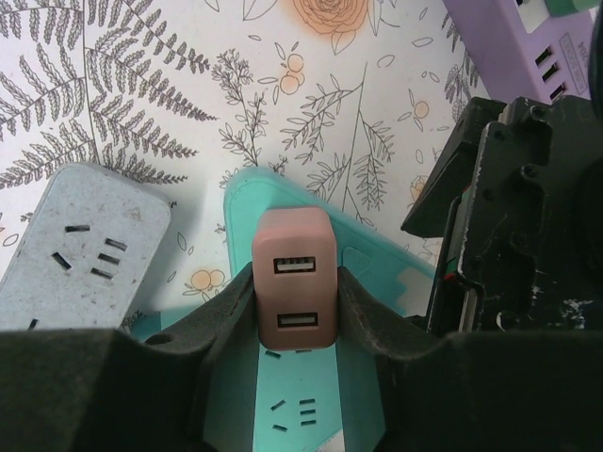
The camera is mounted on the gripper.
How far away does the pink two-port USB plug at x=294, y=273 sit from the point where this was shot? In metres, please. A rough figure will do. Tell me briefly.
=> Somewhere near 0.11 metres.
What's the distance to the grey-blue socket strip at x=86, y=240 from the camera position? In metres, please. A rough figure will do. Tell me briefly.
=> Around 0.14 metres.
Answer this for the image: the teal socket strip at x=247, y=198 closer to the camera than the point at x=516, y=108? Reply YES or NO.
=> NO
